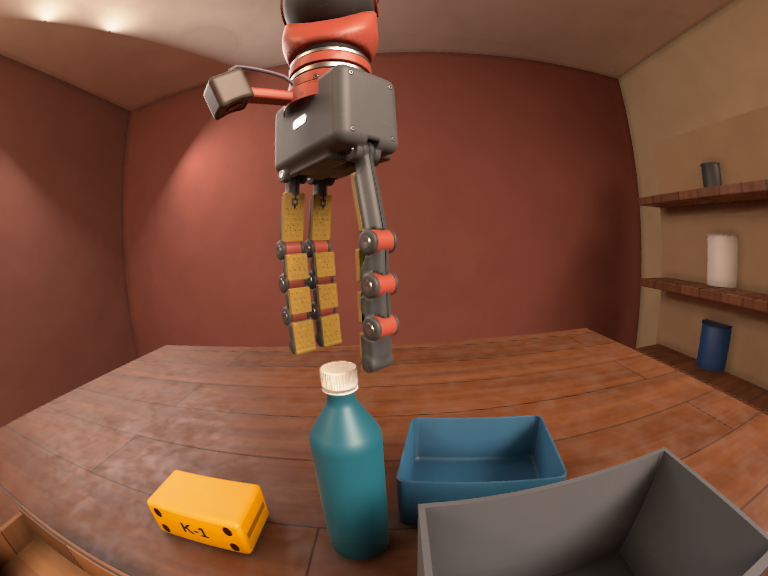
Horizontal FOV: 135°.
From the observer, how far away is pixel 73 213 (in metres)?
1.365

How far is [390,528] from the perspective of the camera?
27.9 centimetres

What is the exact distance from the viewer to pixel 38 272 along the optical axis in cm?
110.0

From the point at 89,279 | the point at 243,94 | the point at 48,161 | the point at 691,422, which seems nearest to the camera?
the point at 243,94

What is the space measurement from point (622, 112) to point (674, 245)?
1.210 meters

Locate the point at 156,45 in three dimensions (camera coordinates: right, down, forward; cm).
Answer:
(-128.3, -136.8, 115.0)

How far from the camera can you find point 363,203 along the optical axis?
0.620ft

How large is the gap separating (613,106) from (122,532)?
2.936m

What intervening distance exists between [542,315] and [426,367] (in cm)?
144.4

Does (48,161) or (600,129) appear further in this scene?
(600,129)

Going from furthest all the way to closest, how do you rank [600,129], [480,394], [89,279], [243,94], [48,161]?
[600,129] > [89,279] > [48,161] > [480,394] > [243,94]

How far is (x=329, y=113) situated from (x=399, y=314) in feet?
5.760

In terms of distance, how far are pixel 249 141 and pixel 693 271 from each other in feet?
8.518

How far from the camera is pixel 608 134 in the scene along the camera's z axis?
5.660 feet

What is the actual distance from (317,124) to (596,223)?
2.198 meters

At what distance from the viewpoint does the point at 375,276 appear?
0.620 feet

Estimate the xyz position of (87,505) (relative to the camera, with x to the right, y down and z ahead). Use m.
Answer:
(-0.383, 0.281, 0.225)

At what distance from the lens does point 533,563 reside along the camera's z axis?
0.580ft

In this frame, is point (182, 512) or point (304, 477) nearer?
point (182, 512)

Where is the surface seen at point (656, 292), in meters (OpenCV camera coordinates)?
(1.859, 0.031, 1.678)

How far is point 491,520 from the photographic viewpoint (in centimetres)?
16.9

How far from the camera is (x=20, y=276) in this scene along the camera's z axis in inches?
37.92
